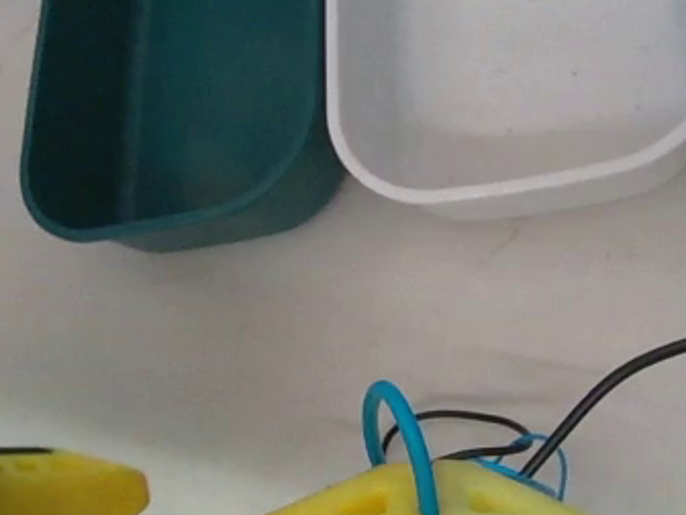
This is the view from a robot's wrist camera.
* **point (560, 323) distance from viewpoint:** 0.34m
* **camera range to point (350, 493):** 0.08m
* **sensor-to-point (599, 274) distance:** 0.34m
* **farther one between point (601, 366) and point (417, 139):** Point (417, 139)
* **point (511, 107) depth beyond point (558, 466):** 0.05m
* **point (350, 493)–point (417, 139) distance:** 0.32m
